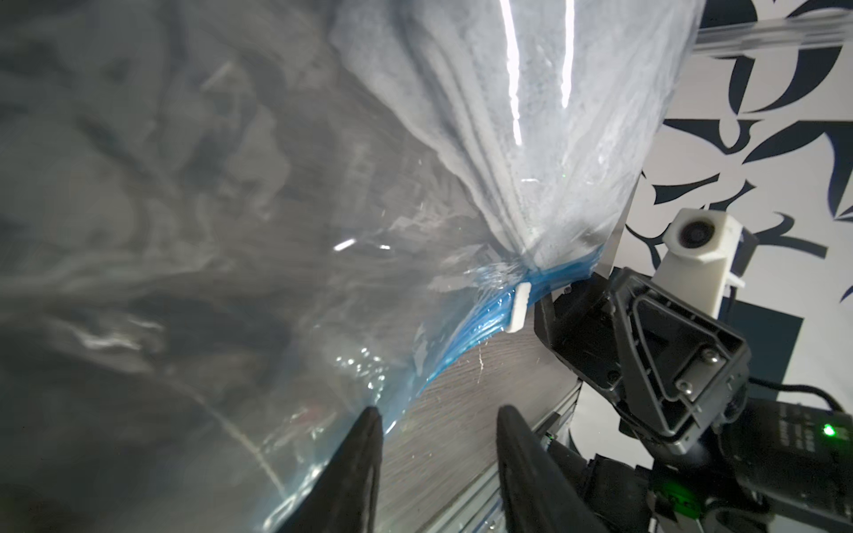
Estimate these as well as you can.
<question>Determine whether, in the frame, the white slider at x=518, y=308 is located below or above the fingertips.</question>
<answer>above</answer>
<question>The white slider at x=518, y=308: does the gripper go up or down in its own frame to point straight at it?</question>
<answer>down</answer>
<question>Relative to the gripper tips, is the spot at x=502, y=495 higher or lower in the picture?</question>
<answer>lower</answer>
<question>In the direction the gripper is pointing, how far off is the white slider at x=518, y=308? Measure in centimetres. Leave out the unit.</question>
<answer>8.7</answer>
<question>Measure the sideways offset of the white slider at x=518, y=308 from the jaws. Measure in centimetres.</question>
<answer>5.2 to the right</answer>
